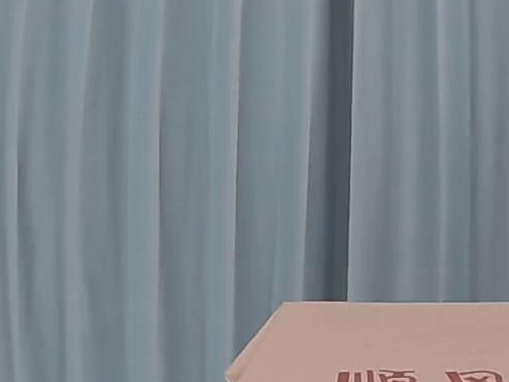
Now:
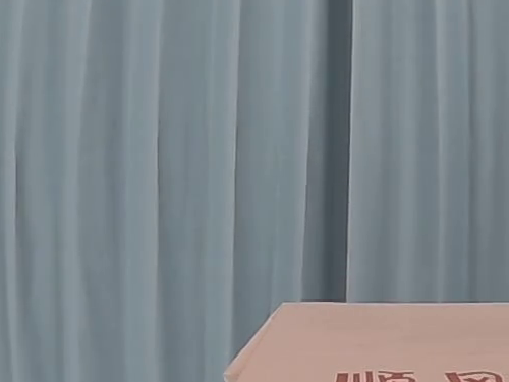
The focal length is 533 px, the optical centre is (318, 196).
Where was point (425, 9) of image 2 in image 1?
[426, 10]
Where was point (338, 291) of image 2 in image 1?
[339, 291]
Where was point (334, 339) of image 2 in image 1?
[335, 339]
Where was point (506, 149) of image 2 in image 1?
[507, 149]
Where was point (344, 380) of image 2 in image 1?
[345, 379]
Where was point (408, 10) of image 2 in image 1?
[409, 11]
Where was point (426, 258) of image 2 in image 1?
[427, 258]
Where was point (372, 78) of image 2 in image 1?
[373, 79]
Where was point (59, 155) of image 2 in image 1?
[61, 155]
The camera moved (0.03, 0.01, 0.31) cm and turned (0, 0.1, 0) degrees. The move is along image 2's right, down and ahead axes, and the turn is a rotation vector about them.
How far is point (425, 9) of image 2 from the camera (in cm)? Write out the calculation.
In image 1: (426, 10)
Lens distortion: too large to triangulate
Depth by eye ≈ 122.1 cm
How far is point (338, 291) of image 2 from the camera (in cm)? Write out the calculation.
In image 1: (339, 291)
Lens distortion: small
Corrected for the turn = (339, 291) rotated by (0, -0.1, 0) degrees = (338, 291)
Parallax in x = 338 - 338 = 0 px, too small to triangulate
Depth by eye ≈ 121.7 cm
